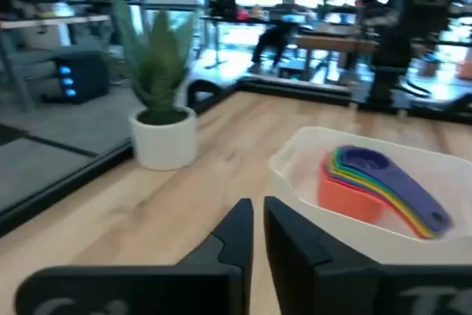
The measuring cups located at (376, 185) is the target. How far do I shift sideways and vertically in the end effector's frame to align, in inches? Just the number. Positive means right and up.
5.3, -2.5
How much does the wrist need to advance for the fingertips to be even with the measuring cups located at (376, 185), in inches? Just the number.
6.3
